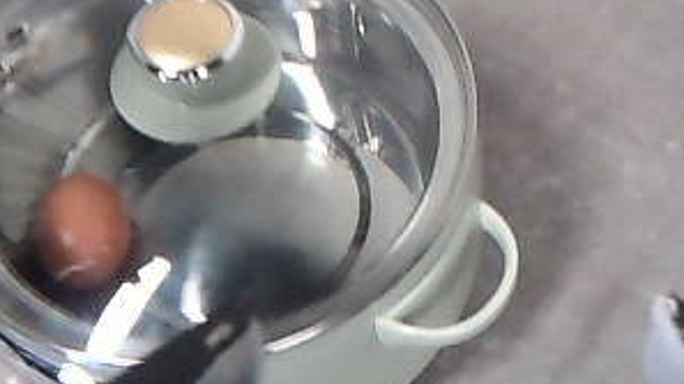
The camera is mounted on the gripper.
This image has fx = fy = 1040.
Question: If this photo were rotated 90 degrees clockwise, would the lid be above or below the egg at (84,226)?
Answer: below

Question: Viewed upside down, would the egg at (84,226) look higher in the photo than the lid?
Answer: yes

Question: Tap the lid on its side farthest from the egg at (84,226). Does it scoot right or left as the camera sees it?
Answer: left

